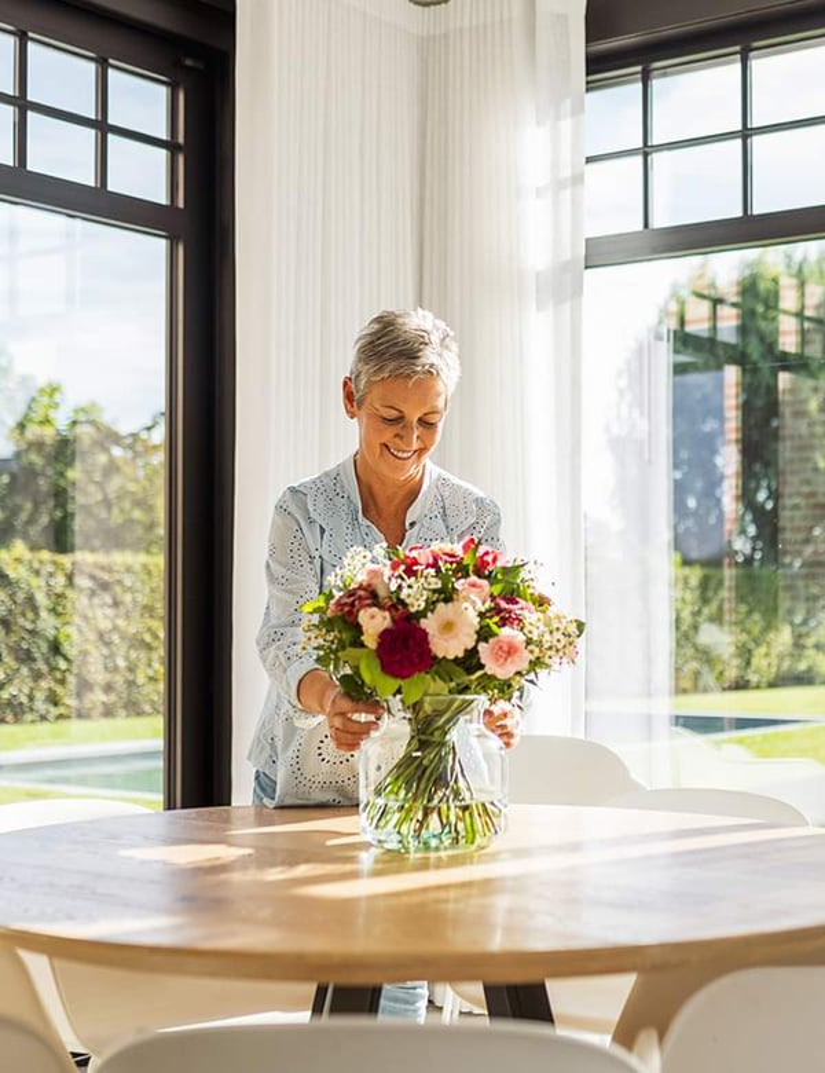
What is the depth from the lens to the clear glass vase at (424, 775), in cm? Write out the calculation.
Edges: (433, 696), (432, 853)
Physical span parallel to the image plane ~ 21.5 cm
Apparent span = sqrt((433 - 432)**2 + (853 - 696)**2) = 157 px
Focal length ~ 1530 px
Depth = focal length * physical span / apparent span = 1530 * 21.5 / 157 = 209.5 cm
